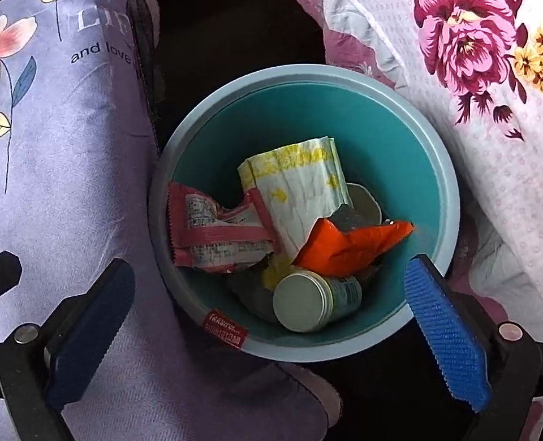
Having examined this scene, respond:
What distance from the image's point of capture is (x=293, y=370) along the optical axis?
28.3 centimetres

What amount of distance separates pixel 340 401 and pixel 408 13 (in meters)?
0.396

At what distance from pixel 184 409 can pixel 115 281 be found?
4.42 inches

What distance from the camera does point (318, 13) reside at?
0.570 m

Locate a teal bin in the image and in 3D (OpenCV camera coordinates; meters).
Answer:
[304, 73], at (0.029, -0.127, 0.281)

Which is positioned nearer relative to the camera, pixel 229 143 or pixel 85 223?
pixel 85 223

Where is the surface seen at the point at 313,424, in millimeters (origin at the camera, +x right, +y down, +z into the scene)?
(34, 172, 254)

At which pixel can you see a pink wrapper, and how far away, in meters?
(214, 232), 0.264 meters

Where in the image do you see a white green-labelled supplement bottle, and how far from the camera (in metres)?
(318, 301), 0.284 metres

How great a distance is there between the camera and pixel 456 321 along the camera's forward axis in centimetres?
7.8

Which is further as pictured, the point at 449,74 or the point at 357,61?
the point at 357,61

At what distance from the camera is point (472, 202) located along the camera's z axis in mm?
342

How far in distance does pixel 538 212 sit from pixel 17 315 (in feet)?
1.319

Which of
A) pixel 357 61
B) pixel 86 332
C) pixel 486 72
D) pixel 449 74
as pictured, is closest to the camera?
pixel 86 332

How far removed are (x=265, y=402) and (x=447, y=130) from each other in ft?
0.961

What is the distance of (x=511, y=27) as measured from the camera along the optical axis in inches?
7.41

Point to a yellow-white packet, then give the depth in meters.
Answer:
(298, 180), 0.321 meters

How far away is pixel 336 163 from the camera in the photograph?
323 millimetres

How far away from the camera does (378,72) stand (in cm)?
47.6

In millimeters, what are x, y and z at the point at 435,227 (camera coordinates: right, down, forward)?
(127, 9, 250)

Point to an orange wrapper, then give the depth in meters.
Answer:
[349, 246], 0.286 meters

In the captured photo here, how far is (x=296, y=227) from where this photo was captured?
1.077 feet
